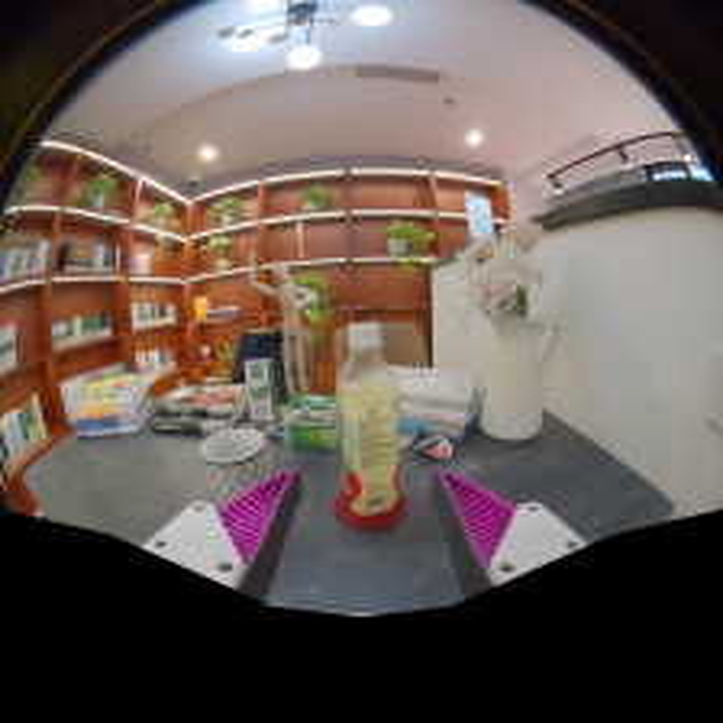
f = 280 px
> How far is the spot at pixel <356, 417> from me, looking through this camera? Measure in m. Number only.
0.254
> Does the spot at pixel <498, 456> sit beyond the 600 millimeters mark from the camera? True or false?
False.
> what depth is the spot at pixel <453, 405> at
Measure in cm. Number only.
44.0
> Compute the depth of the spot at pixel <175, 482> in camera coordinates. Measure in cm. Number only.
32.5
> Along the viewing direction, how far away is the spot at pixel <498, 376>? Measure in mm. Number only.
429
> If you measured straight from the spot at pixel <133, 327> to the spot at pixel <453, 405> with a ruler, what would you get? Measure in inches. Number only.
92.7
